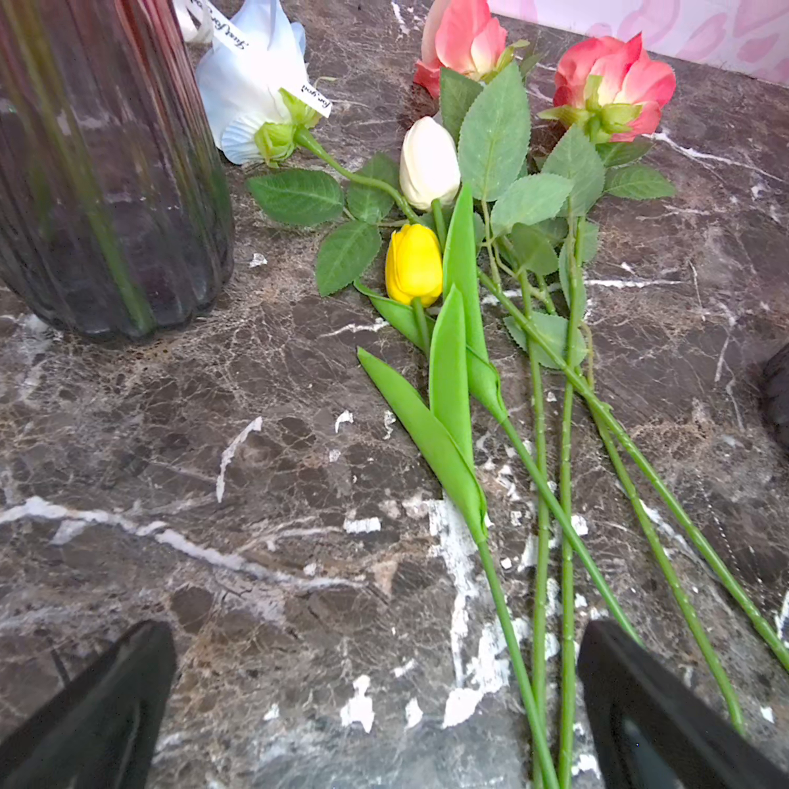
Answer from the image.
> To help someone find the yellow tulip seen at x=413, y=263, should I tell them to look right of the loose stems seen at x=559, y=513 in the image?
no
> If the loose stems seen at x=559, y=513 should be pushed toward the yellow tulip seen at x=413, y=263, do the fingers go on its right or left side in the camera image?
right
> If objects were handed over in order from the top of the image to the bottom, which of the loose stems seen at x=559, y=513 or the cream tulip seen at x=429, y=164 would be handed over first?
the cream tulip
